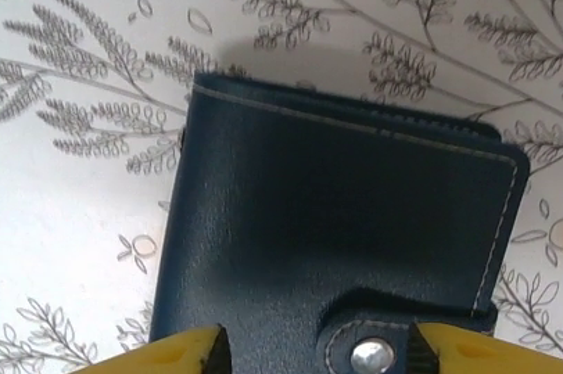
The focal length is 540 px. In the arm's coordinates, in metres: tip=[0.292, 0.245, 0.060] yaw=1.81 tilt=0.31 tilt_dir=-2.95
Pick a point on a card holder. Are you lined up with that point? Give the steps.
Card holder: pixel (337, 214)
Spot straight below the gripper: (316, 294)
Error right in the image ≈ 0.005 m
Error up in the image ≈ 0.018 m
Image right, in the arm's axes = (cos(yaw), sin(yaw)) = (cos(1.81), sin(1.81)) = (-0.237, 0.972)
Image up, in the arm's axes = (-sin(yaw), cos(yaw)) = (-0.972, -0.237)
Move = error right × image right + error up × image up = 0.005 × (-0.237, 0.972) + 0.018 × (-0.972, -0.237) = (-0.019, 0.001) m
Target = tip + move = (0.292, 0.245) + (-0.019, 0.001) = (0.273, 0.246) m
Length of the move = √((-0.019)² + 0.001²) = 0.019 m
Lined up (within 0.02 m)? 0.019 < 0.02, so yes
